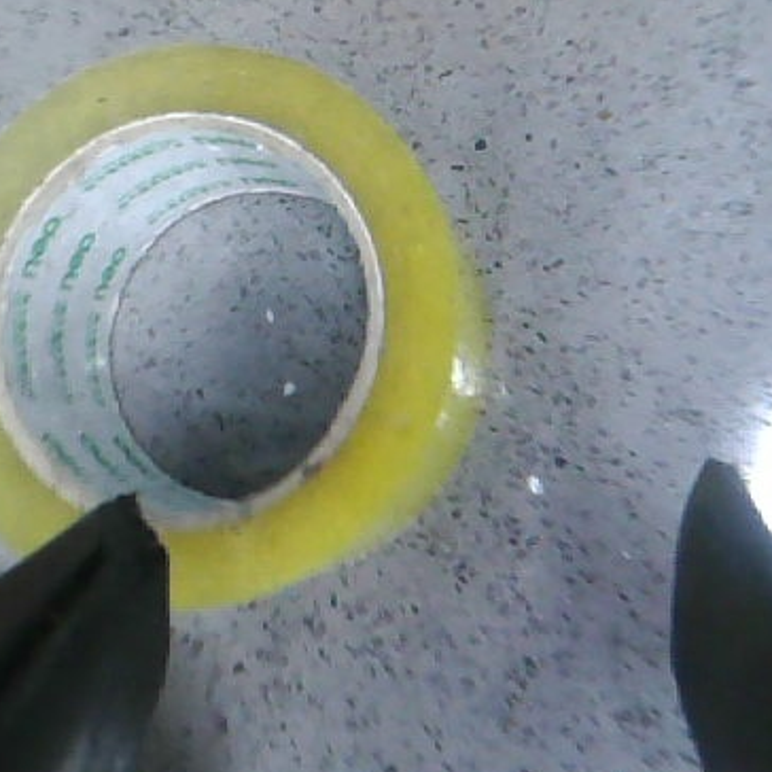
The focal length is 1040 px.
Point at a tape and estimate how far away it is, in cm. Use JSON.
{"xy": [151, 136], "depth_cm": 21.5}
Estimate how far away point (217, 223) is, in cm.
25.8
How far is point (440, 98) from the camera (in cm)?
25.1
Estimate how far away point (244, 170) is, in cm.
23.9
